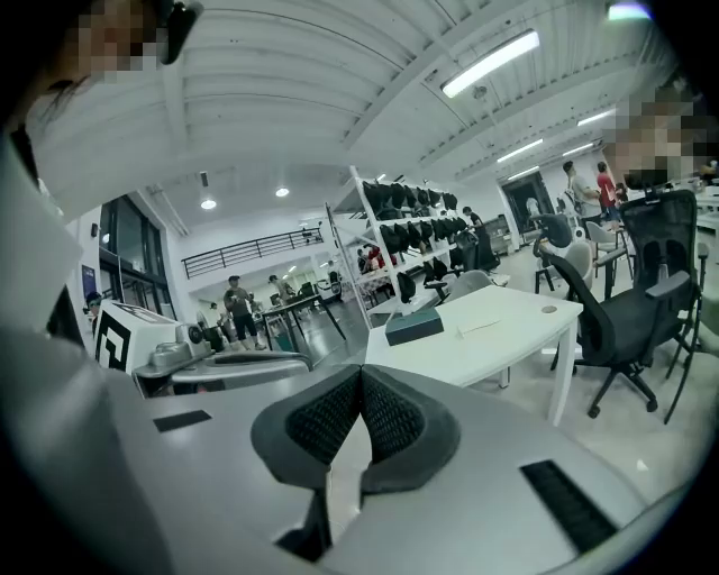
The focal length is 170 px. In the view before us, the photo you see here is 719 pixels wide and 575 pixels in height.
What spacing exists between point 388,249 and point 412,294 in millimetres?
420

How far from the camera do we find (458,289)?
1.406m

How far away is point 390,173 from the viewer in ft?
10.862

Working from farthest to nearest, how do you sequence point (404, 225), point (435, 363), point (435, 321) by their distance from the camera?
point (404, 225), point (435, 321), point (435, 363)

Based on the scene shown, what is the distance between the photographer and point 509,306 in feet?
1.961

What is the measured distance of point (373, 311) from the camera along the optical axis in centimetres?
181.2

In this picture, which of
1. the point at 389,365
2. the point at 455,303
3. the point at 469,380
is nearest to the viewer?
the point at 469,380

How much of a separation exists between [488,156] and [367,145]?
11.228ft

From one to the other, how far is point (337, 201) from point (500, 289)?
5.296ft

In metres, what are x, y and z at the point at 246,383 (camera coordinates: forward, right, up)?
(0.088, -0.073, -0.064)

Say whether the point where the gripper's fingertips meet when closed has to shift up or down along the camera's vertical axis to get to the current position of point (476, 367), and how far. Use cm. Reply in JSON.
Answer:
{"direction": "down", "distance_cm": 18.1}

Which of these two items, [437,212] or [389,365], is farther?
[437,212]

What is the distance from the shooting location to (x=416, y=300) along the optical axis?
1.579 m

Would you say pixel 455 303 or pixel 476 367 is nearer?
pixel 476 367

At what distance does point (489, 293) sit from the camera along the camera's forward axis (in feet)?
2.669

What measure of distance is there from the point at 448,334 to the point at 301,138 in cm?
252.7

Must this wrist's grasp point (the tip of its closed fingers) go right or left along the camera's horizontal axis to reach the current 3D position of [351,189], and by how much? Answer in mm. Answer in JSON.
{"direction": "left", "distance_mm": 87}

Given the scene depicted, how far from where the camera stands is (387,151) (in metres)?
2.500

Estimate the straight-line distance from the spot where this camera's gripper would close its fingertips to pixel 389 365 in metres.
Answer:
0.533

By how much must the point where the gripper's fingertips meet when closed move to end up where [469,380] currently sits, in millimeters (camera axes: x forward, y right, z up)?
(278, 302, -212)

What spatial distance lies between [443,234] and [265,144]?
2.442m

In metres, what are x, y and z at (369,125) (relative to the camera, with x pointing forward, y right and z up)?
(1.615, 0.093, 1.909)

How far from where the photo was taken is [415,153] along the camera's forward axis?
9.069 feet

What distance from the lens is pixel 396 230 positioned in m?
1.456

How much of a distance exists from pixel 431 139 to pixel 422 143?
7.06 inches

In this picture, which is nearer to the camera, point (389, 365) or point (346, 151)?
point (389, 365)

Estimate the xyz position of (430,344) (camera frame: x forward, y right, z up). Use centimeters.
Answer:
(60.9, 26.7, -23.4)
